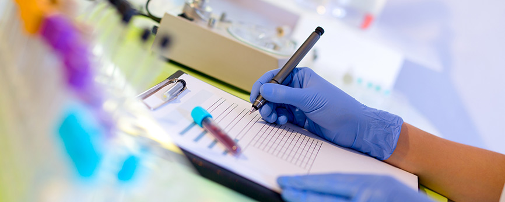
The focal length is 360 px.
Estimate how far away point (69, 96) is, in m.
0.281
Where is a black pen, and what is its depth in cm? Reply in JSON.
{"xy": [290, 65], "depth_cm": 44.4}
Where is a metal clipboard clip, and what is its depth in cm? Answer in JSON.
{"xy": [167, 94], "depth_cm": 40.9}
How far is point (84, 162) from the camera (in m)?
0.302
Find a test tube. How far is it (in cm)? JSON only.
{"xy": [214, 129], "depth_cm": 36.9}
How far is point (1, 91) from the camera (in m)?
0.282
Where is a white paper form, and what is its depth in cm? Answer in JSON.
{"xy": [258, 139], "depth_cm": 39.4}
